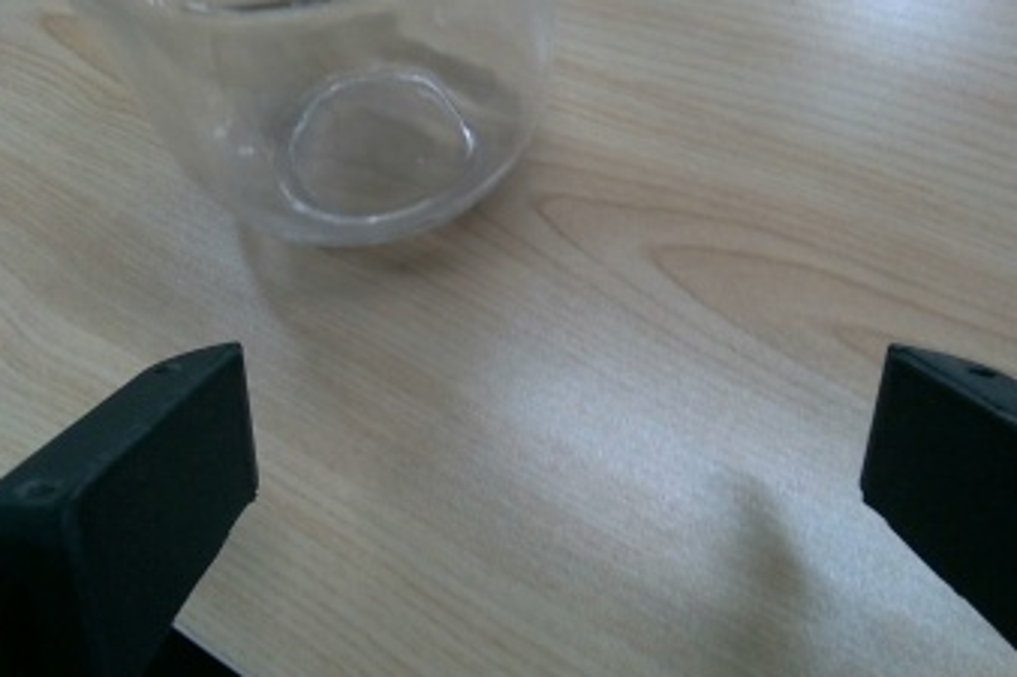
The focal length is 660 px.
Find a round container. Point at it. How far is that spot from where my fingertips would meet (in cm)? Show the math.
Where the fingertips would meet: pixel (549, 380), depth: about 11.2 cm
Round container: pixel (338, 82), depth: about 16.5 cm
Ahead = object depth - fingertip depth = 16.5 - 11.2 = 5.3 cm
Right of the fingertips: about -4.9 cm
Down from the fingertips: about -7.2 cm
Total distance = sqrt(ahead^2 + right^2 + down^2) = sqrt(5.3^2 + (-4.9)^2 + (-7.2)^2) = 10.2 cm
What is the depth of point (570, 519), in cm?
11.9
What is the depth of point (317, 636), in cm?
11.1
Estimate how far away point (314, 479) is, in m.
0.12
